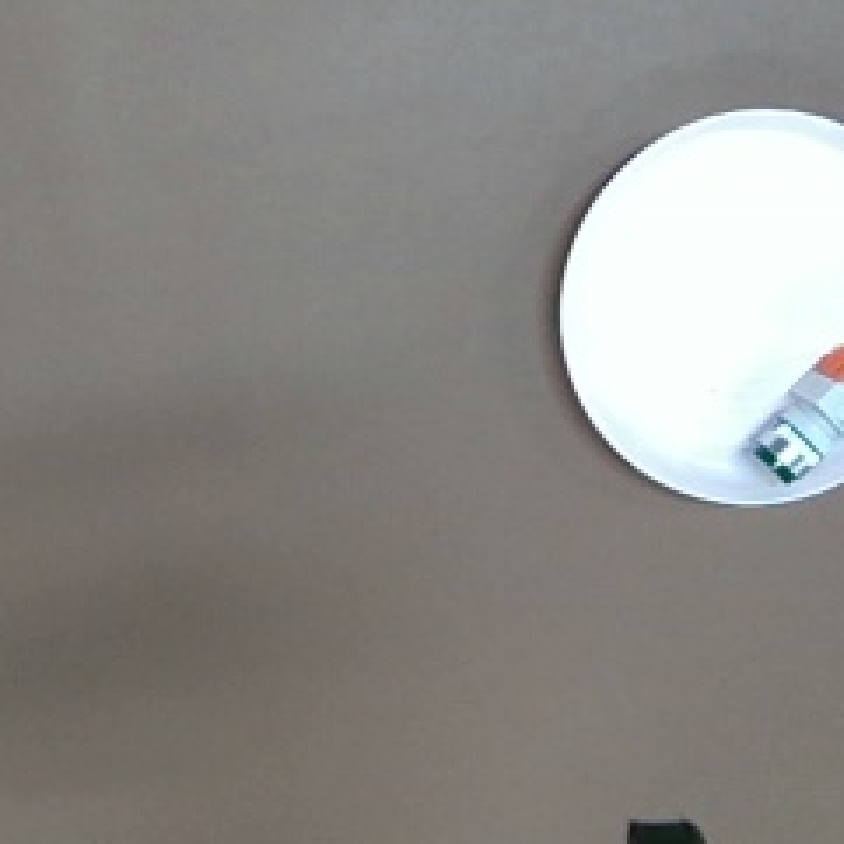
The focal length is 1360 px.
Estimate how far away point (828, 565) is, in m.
0.66
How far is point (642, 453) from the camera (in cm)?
64.0
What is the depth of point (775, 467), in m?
0.63
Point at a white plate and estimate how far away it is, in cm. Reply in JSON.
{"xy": [765, 239], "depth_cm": 63.4}
